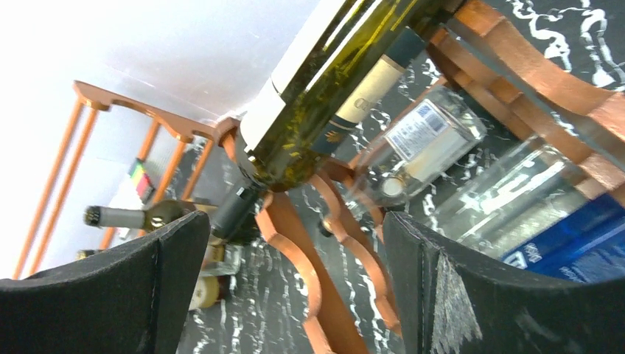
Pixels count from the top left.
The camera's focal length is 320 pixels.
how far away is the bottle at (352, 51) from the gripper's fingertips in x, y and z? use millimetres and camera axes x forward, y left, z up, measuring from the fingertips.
[46, -32, 96]

